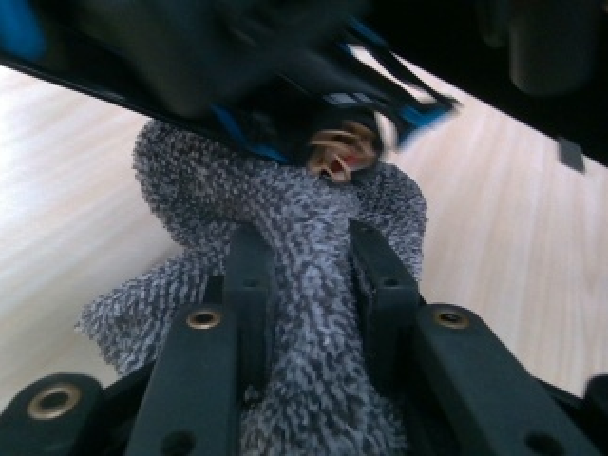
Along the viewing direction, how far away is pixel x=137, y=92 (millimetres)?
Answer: 73
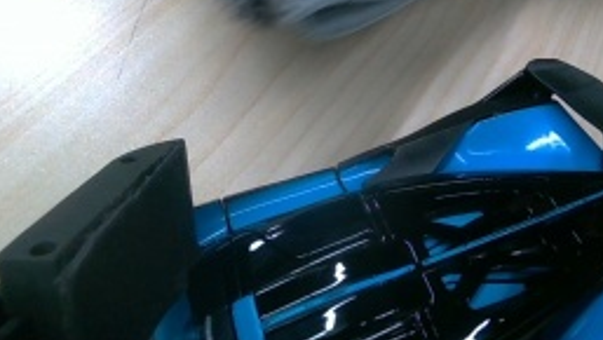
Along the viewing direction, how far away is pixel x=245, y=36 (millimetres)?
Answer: 164
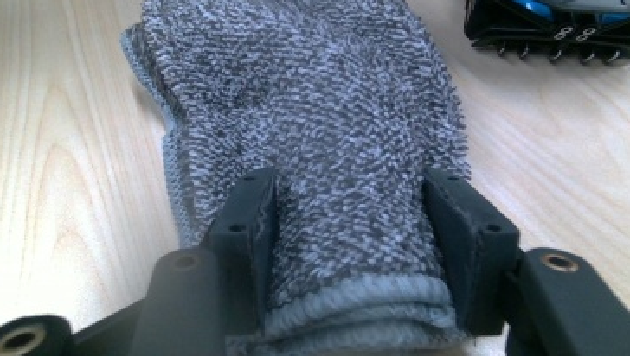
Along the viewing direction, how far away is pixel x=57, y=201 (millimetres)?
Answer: 138
